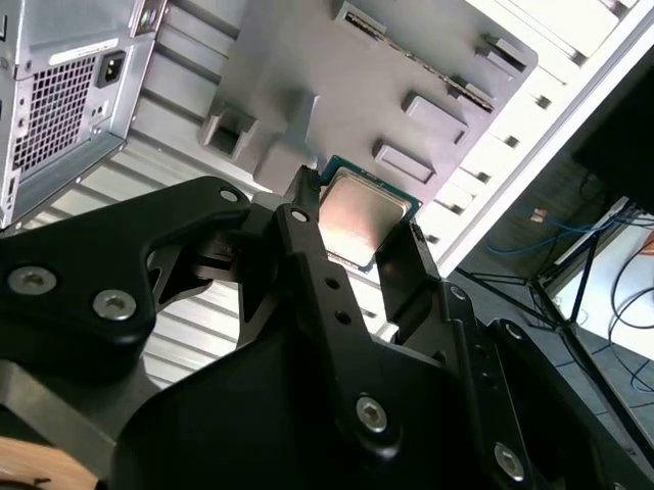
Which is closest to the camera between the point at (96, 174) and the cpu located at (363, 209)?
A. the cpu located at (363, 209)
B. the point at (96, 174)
A. the cpu located at (363, 209)
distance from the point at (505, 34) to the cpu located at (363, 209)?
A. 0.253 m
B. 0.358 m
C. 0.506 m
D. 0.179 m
A. 0.253 m
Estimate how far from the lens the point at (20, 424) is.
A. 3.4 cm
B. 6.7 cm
B. 6.7 cm
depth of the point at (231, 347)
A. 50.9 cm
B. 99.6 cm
A. 50.9 cm
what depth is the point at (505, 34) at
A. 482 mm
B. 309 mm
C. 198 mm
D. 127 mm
B. 309 mm
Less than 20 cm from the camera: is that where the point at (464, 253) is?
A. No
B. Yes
A. No
